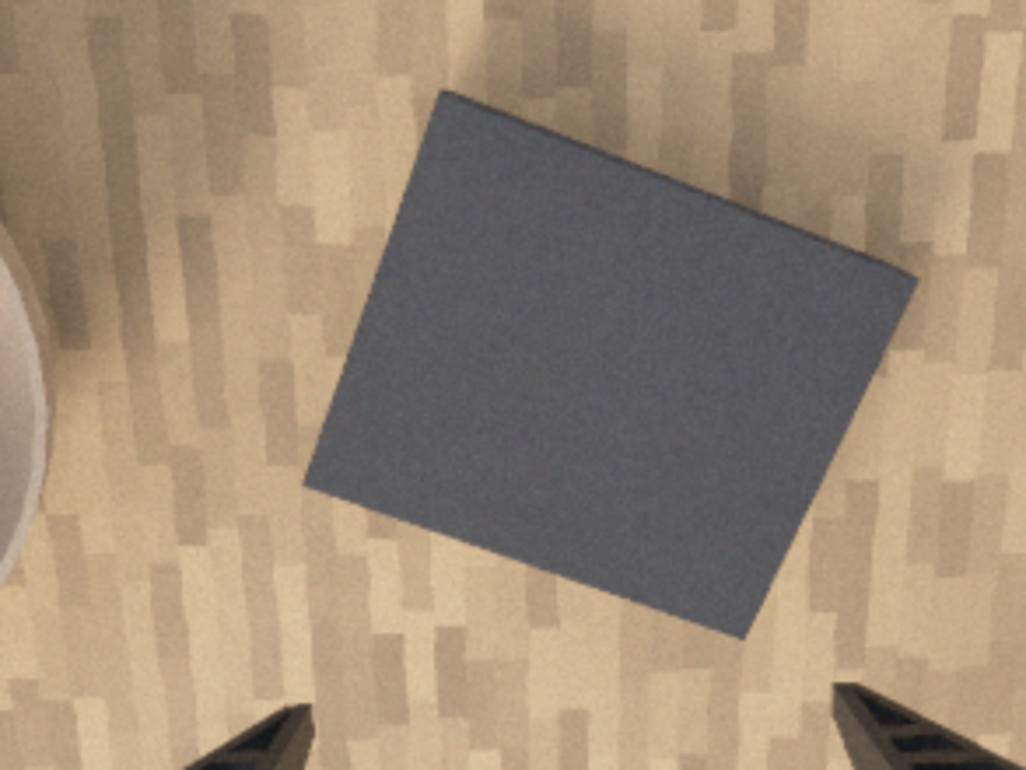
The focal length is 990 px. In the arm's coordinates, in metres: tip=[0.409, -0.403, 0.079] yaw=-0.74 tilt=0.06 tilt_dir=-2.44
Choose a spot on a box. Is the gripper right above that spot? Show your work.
Box: pixel (600, 369)
Spot straight below the gripper: (564, 402)
Error right in the image: about 0.010 m
Error up in the image: about 0.009 m
Image right, in the arm's axes = (cos(yaw), sin(yaw)) = (cos(-0.74), sin(-0.74)) = (0.738, -0.674)
Image up, in the arm's axes = (-sin(yaw), cos(yaw)) = (0.674, 0.738)
Move = error right * image right + error up * image up = 0.010 * (0.738, -0.674) + 0.009 * (0.674, 0.738) = (0.013, 0.000) m
Target = tip + move = (0.409, -0.403) + (0.013, 0.000) = (0.422, -0.403) m
Length of the move = sqrt(0.013^2 + 0.000^2) = 0.013 m
Lined up (within 0.02 m)? 0.013 < 0.02, so yes
